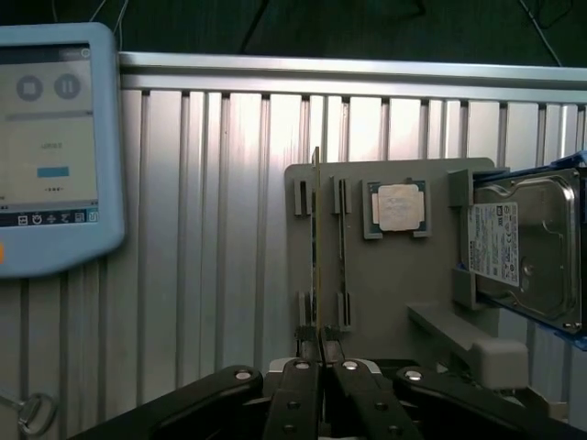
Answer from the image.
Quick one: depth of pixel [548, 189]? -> approximately 23 centimetres
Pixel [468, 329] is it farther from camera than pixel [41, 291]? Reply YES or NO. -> NO
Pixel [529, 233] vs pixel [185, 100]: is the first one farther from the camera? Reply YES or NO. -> NO
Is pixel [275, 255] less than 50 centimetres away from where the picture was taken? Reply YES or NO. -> YES
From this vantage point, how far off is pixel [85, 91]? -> approximately 33 centimetres
